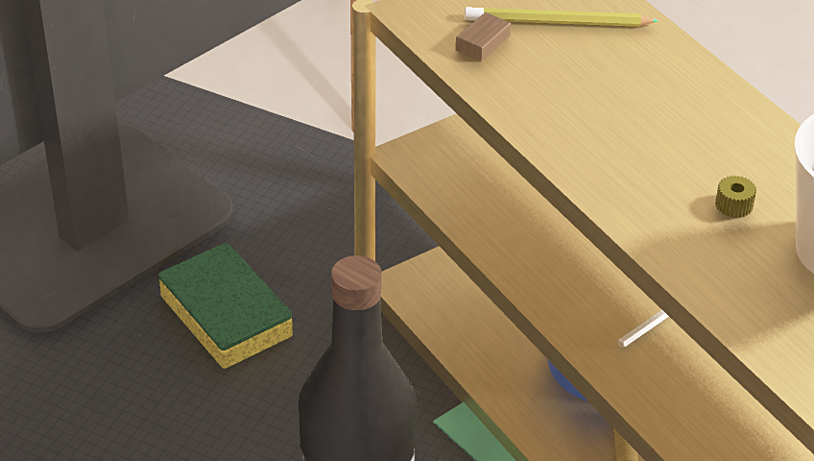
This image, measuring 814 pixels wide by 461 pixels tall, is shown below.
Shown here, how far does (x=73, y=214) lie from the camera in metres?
1.52

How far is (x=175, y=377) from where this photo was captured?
1.46m

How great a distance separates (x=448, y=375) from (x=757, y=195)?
0.35 meters

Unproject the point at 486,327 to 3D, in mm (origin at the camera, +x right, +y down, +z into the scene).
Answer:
(63, 77, 1483)

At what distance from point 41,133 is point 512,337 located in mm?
408

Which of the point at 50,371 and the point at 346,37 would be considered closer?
the point at 50,371

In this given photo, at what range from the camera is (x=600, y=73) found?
128.1cm

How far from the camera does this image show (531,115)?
124.7cm

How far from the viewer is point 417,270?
153.0 cm

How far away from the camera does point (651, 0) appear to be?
3.38 meters

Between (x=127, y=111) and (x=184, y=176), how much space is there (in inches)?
4.63

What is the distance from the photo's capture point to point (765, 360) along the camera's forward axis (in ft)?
3.56

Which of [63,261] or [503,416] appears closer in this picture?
[503,416]

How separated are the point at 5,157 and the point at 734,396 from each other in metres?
0.61

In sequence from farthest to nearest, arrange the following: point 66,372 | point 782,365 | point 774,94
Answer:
1. point 774,94
2. point 66,372
3. point 782,365

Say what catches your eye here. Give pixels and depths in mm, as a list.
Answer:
- gear (735, 196): 1168 mm
- sponge (226, 304): 1484 mm

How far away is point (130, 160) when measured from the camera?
1.64 m

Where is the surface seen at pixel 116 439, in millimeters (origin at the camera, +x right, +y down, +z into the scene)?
(-220, 159, 1416)
